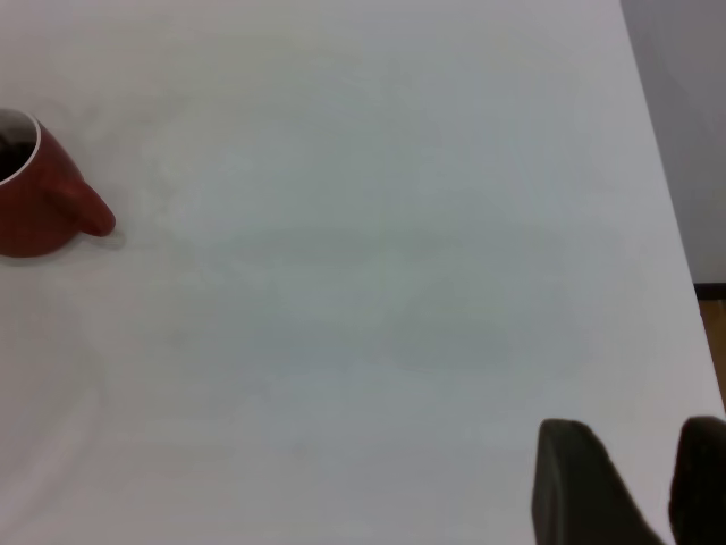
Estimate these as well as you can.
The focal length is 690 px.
Q: Which is nearer to us in this shot, the surface at (695, 122) or the red cup at pixel (41, 194)?
A) the surface at (695, 122)
B) the red cup at pixel (41, 194)
A: B) the red cup at pixel (41, 194)
Q: How far from the camera would you say the surface at (40, 203) is?
A) 9.7cm
B) 16.6cm
C) 48.9cm
D) 28.5cm
A: C) 48.9cm
Q: Estimate the camera's range to the surface at (408, 335).
A) 51.8cm
B) 34.6cm
A: A) 51.8cm
Q: Based on this photo, what's the distance between the red cup at pixel (41, 194) and the surface at (450, 508)?
A) 35.0cm
B) 63.0cm
A: A) 35.0cm
Q: Need depth of the surface at (616, 410) from the camera.
A) 12.8cm
B) 25.0cm
C) 48.9cm
A: C) 48.9cm
